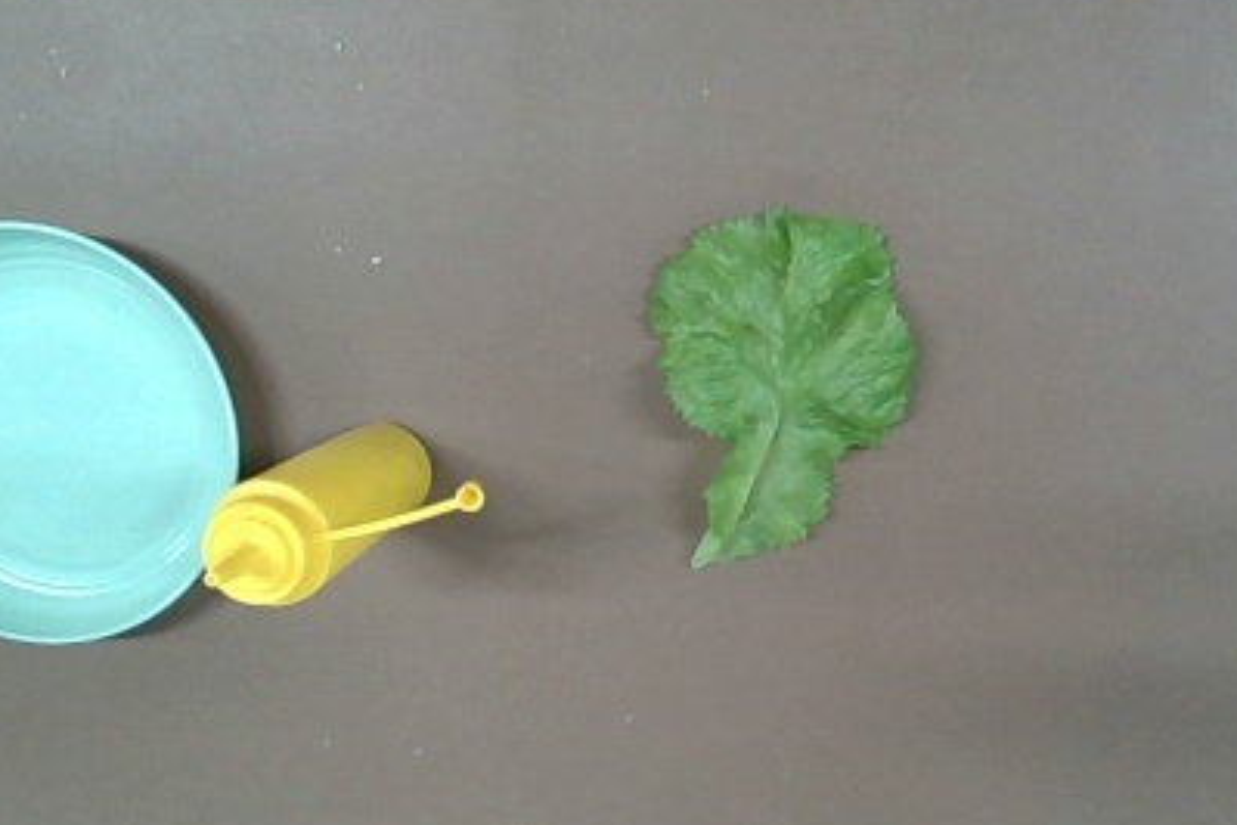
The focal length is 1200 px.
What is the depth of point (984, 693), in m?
0.58
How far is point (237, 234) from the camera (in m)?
0.56
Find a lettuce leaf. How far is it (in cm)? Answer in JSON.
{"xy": [779, 361], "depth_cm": 54.0}
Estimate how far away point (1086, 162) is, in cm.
53.0
